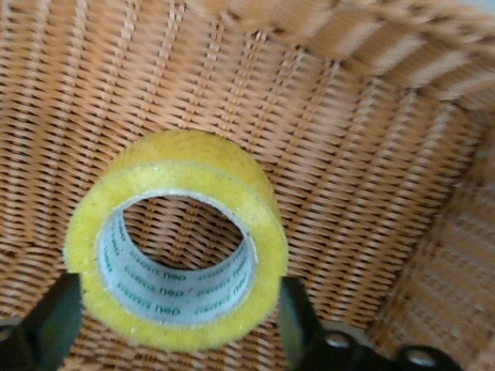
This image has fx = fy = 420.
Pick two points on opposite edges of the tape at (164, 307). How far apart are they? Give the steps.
True size ≈ 10.1 cm
Edges: (99, 179), (270, 312)
Apparent size = √((270 - 99)² + (312 - 179)²) = 217 px
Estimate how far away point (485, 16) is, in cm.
15.8
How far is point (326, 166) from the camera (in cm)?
24.0
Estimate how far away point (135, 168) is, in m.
0.178
